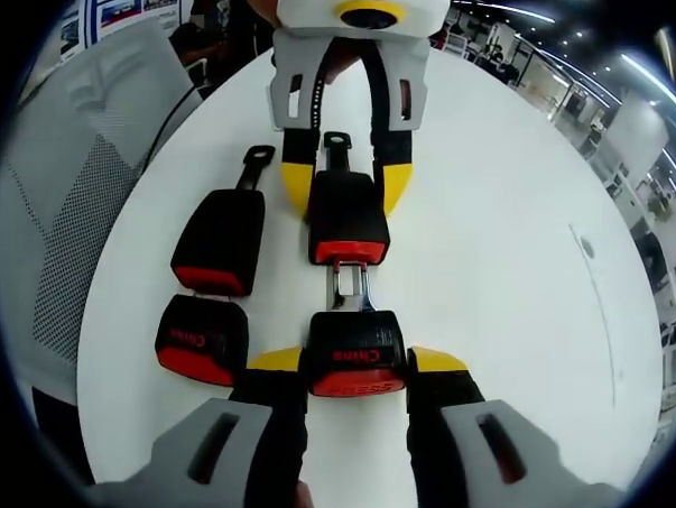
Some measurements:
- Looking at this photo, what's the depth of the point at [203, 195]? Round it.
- Approximately 19 centimeters.
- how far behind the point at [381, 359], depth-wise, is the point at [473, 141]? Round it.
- Approximately 21 centimeters.
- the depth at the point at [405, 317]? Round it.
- Close to 15 centimeters.
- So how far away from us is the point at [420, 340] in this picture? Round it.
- Somewhere near 14 centimeters.
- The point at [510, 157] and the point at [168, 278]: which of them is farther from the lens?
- The point at [510, 157] is more distant.
